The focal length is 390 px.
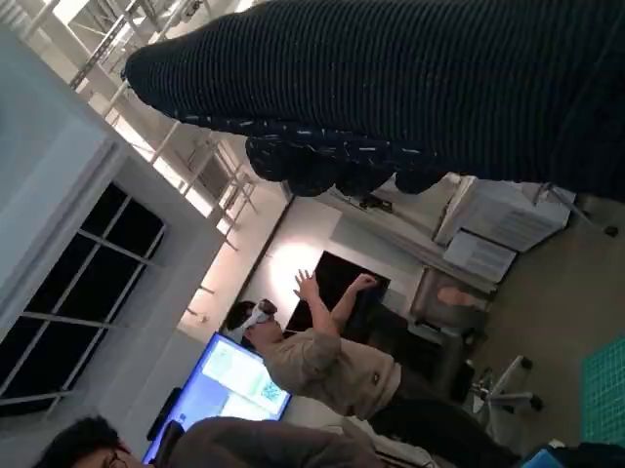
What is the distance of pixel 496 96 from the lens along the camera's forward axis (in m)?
0.061

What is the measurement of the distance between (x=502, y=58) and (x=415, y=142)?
0.72 inches

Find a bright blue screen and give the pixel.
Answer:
(229, 384)

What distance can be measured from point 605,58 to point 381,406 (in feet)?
4.773

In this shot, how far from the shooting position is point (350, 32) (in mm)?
69

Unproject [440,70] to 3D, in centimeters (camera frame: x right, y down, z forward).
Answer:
(2.1, -2.7, 6.4)

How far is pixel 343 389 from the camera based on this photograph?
4.527 ft

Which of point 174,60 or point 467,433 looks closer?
point 174,60

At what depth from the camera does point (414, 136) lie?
69mm

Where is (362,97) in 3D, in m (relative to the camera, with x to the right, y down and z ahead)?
(0.009, -0.024, 0.070)

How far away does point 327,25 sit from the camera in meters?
0.070

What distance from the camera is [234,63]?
78 millimetres

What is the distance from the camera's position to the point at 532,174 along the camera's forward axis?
0.064 meters

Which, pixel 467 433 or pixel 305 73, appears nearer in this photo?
pixel 305 73

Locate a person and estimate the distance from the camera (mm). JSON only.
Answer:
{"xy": [322, 361], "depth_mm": 1341}

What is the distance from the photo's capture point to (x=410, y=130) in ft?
0.225

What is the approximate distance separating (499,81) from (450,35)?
11 mm

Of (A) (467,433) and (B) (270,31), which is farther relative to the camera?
(A) (467,433)
